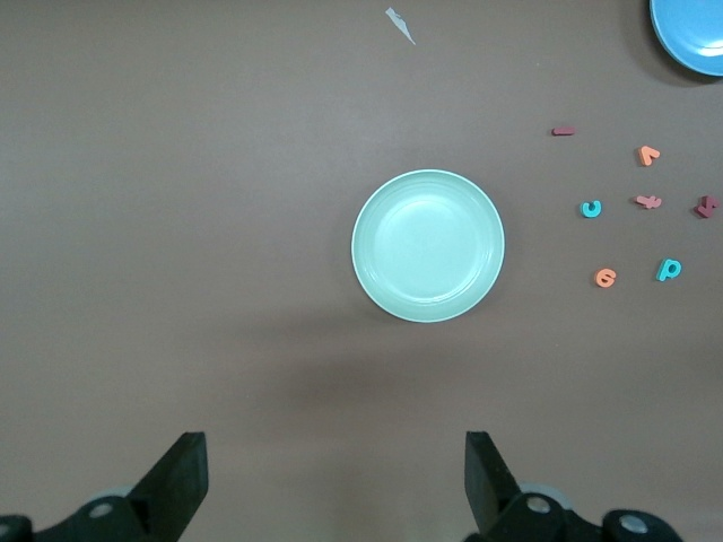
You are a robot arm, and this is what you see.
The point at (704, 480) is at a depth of 644 mm.
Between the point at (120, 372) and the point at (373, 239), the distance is 400 mm.
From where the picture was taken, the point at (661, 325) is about 609 mm away.
